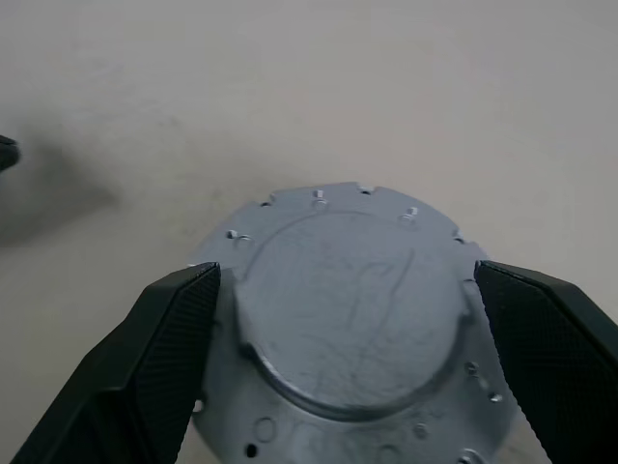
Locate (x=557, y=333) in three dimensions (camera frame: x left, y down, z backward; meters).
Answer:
(-0.045, 0.018, -0.067)

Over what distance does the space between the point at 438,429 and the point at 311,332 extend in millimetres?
33

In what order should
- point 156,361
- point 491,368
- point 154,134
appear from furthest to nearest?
point 154,134 > point 491,368 > point 156,361

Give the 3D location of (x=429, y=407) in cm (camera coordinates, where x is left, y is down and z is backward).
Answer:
(-2.6, 3.7, -8.1)

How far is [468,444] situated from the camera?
0.254ft

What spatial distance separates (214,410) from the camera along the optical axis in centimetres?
8.2

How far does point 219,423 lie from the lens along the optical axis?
0.081 meters

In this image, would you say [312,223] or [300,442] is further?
[312,223]

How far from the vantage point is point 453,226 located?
108mm

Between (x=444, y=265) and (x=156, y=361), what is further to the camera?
(x=444, y=265)

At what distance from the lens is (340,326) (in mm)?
88

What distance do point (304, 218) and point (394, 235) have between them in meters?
0.026

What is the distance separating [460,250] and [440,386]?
37 millimetres

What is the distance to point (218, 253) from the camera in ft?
0.345

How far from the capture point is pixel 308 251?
0.102 m

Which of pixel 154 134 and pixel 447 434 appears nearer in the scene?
pixel 447 434

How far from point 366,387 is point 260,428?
24 millimetres

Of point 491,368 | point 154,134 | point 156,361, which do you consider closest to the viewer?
point 156,361

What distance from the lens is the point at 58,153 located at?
182mm

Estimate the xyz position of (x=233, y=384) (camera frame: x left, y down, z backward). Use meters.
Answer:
(0.016, 0.034, -0.085)

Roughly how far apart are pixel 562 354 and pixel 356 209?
0.203 feet

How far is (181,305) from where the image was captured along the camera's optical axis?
7.3 centimetres

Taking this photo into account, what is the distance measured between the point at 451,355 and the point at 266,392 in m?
0.043
